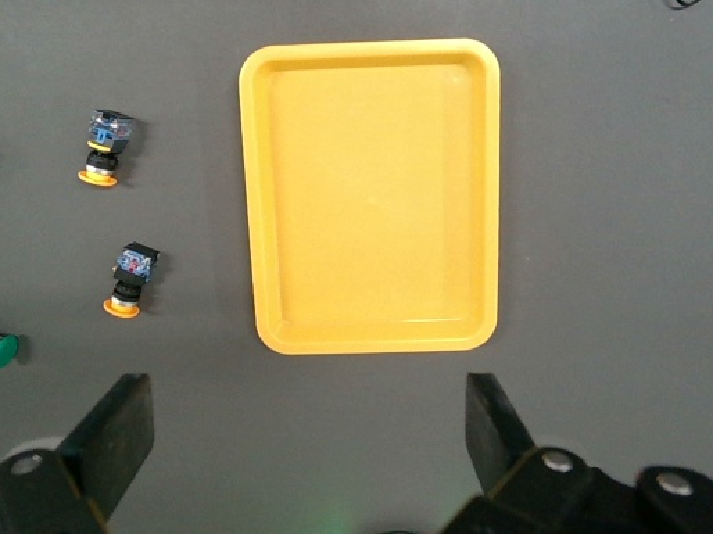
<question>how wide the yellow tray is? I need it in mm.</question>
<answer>265 mm</answer>
